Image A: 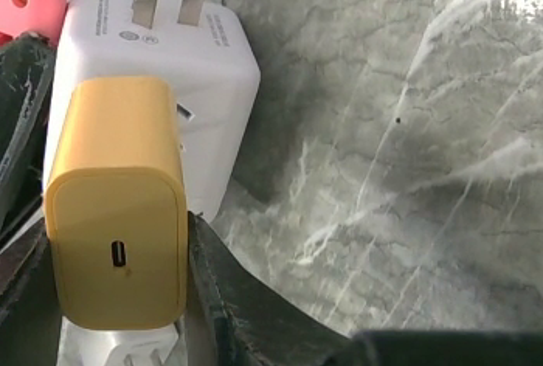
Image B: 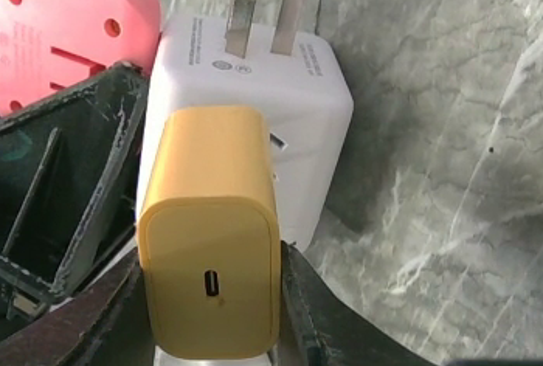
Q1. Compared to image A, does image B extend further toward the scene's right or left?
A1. left

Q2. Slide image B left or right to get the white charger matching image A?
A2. left

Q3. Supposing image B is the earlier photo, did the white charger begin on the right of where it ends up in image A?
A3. yes

